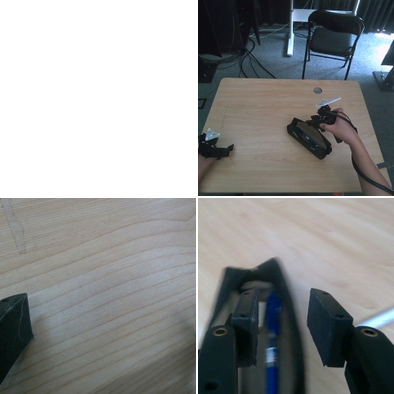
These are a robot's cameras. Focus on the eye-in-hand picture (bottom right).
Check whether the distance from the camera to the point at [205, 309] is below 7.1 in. No
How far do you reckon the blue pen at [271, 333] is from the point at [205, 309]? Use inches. It's about 3.9 in.
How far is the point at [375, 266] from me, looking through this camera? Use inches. About 10.1 in from the camera.
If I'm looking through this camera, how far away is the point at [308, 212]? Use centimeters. It's roughly 30.0 cm from the lens.
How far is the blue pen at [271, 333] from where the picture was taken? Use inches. About 8.4 in.
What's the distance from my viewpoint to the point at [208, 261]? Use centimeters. Roughly 26.1 cm from the viewpoint.
